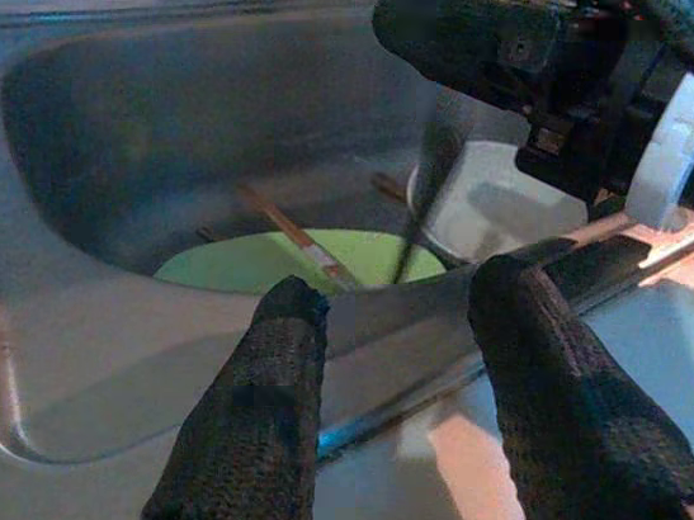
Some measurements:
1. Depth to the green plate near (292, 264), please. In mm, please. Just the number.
398
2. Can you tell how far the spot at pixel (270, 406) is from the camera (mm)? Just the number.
66
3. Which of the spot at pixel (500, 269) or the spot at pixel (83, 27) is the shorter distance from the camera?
spot at pixel (500, 269)
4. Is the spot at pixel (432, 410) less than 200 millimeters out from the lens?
yes
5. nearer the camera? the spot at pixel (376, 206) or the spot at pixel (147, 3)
spot at pixel (147, 3)
